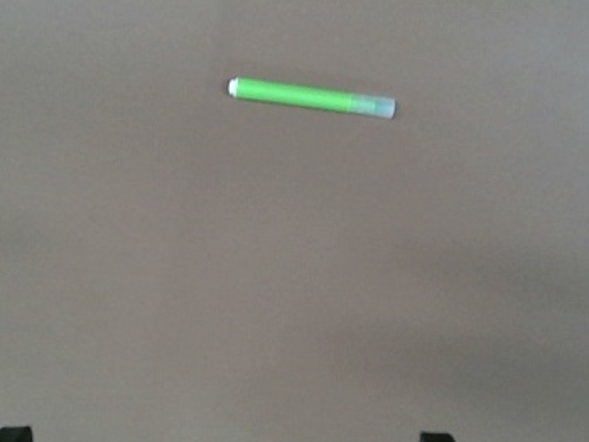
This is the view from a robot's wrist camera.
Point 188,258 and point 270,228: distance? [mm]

77 mm

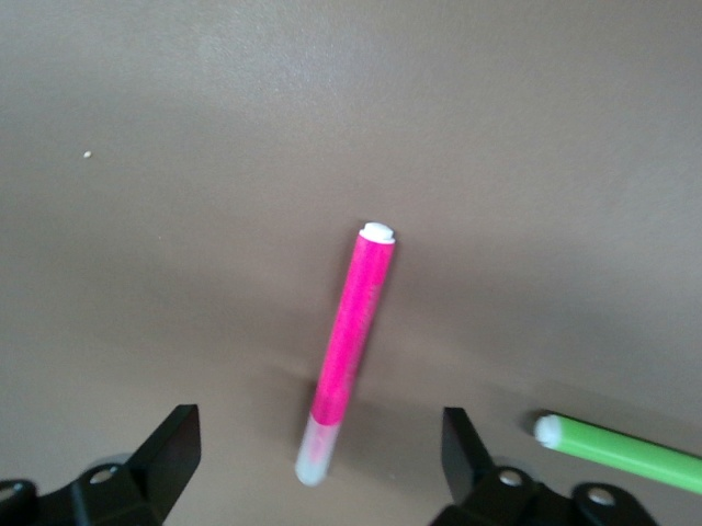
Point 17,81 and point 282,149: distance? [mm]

125 mm

